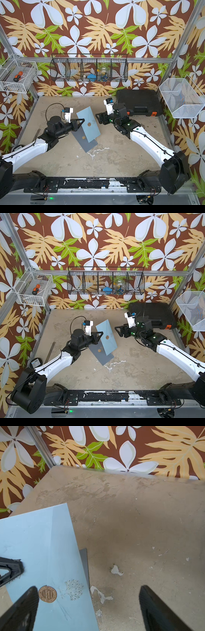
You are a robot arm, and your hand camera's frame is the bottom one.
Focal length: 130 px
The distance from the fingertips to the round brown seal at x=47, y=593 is 10.7 centimetres.
